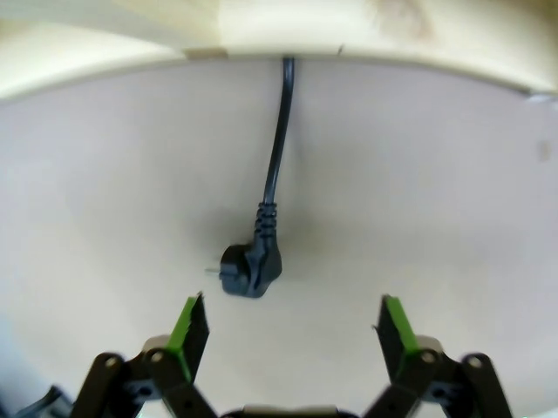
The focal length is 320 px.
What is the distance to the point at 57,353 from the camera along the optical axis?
31.6 centimetres

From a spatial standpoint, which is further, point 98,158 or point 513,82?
point 98,158

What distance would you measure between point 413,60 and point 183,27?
0.100 metres

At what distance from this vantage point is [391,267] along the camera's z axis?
8.84 inches

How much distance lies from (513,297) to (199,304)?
0.863 feet

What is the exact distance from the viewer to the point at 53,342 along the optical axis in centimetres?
31.0

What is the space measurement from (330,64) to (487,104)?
0.373 feet

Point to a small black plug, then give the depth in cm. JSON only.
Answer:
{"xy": [251, 266], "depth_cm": 20.3}

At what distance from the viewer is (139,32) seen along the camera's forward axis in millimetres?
83

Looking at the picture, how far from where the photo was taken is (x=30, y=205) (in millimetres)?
246

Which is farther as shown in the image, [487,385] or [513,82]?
[513,82]

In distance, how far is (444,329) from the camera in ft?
0.782

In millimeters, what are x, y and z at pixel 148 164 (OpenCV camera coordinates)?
(-97, -39, 218)

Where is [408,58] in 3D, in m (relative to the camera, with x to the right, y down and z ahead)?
(0.058, -0.071, 0.122)

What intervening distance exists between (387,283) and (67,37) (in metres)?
0.269

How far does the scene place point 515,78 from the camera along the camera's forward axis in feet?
0.373

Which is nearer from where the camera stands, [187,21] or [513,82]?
[187,21]

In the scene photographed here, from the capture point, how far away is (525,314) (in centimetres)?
22.6

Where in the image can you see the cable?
(277,148)
